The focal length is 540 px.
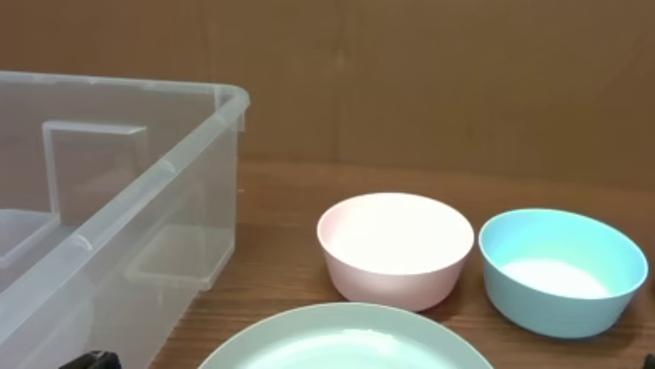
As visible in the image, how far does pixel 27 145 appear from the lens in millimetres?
487

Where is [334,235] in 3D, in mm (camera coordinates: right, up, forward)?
(7, -41, 436)

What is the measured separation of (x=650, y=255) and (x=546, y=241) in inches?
4.35

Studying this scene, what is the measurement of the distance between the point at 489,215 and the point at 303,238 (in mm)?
187

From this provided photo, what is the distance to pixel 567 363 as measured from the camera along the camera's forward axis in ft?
1.13

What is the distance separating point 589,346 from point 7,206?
510 millimetres

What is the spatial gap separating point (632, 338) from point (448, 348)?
5.52 inches

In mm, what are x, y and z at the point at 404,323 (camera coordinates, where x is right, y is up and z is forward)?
(53, -94, 362)

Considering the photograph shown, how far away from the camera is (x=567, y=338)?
362mm

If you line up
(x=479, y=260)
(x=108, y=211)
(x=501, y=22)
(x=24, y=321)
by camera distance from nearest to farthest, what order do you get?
(x=24, y=321), (x=108, y=211), (x=479, y=260), (x=501, y=22)

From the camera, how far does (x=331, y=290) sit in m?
0.42

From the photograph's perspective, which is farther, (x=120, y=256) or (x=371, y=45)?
(x=371, y=45)

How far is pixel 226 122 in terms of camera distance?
14.84 inches

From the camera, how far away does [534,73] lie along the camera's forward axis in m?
0.56

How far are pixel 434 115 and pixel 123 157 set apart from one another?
32.3cm

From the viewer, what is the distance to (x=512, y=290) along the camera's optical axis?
0.36 m

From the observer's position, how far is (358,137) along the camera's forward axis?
24.76 inches

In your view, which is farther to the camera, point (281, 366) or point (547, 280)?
point (547, 280)

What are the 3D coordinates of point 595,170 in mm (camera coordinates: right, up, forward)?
(306, 16, 588)

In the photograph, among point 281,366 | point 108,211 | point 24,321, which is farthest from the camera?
point 281,366

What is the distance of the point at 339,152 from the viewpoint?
64.1 centimetres

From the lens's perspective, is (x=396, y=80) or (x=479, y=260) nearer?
(x=479, y=260)

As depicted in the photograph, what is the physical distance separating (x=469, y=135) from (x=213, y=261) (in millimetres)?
325
